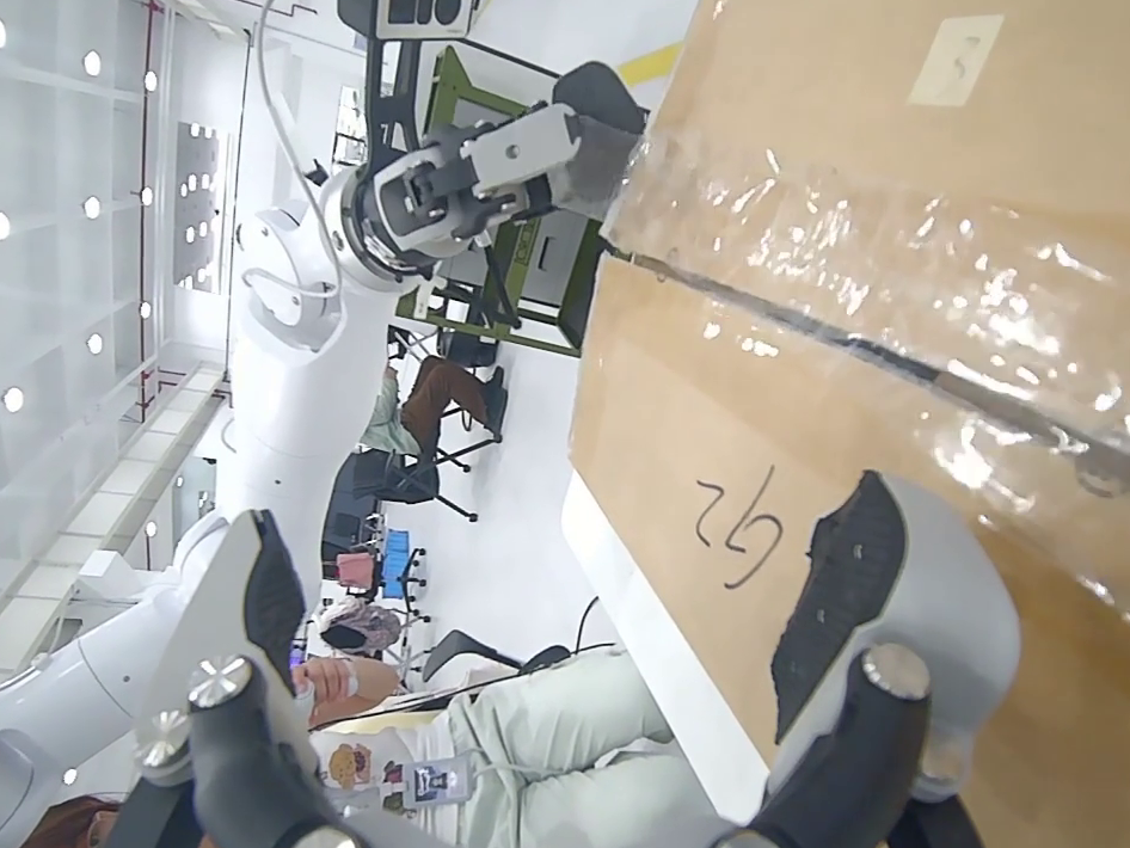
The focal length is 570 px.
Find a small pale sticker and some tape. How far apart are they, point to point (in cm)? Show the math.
Small pale sticker: at (955, 60), depth ~ 12.4 cm
Tape: at (949, 269), depth ~ 12.2 cm
Difference across the image ~ 5.3 cm
Depth difference = 12.4 - 12.2 = 0.2 cm
Distance = sqrt(difference across the image**2 + depth difference**2) = sqrt(5.3**2 + 0.2**2) = 5.3 cm
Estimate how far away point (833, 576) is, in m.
0.093
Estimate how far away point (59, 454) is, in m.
5.364
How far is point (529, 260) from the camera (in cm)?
174.0
